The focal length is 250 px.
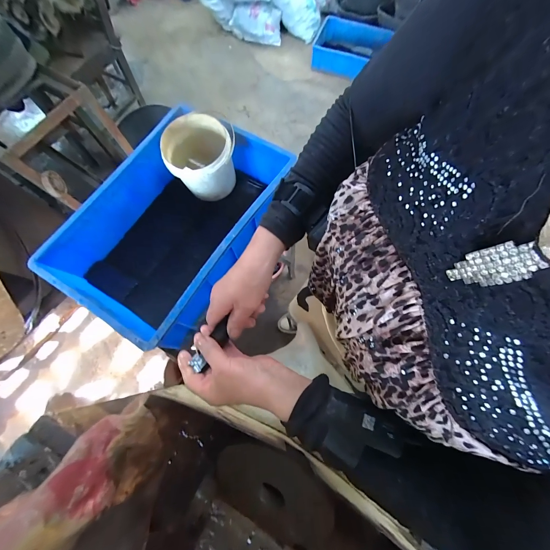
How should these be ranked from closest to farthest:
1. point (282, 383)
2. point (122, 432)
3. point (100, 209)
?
point (282, 383) → point (122, 432) → point (100, 209)

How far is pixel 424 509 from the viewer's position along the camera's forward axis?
21.6 cm

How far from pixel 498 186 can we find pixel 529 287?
5.7 centimetres

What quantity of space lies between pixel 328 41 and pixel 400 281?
231.8 centimetres

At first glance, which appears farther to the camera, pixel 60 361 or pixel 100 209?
pixel 60 361

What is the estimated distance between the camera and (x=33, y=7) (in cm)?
98.0

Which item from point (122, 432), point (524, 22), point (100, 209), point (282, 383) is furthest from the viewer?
point (100, 209)

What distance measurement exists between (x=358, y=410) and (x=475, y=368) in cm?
10.2

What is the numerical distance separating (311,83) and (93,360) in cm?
216.1

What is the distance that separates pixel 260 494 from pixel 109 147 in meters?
1.761

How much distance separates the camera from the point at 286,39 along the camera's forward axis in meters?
1.924

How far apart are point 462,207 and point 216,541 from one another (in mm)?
549

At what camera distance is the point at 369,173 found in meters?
0.214

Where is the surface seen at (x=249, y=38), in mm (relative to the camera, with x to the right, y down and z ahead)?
(-191, -1740, 1868)

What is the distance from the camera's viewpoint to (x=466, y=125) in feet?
0.505

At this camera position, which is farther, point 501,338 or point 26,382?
point 26,382

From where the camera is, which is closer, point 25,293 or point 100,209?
point 100,209

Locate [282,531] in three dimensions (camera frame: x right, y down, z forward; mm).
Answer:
(12, 406, 403)

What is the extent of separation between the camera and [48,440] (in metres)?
0.490

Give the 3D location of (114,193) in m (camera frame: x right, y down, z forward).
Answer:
(-0.379, -0.192, 0.599)

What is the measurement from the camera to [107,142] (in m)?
1.408

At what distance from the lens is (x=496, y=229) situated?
14.5 cm

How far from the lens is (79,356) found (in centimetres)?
120.1
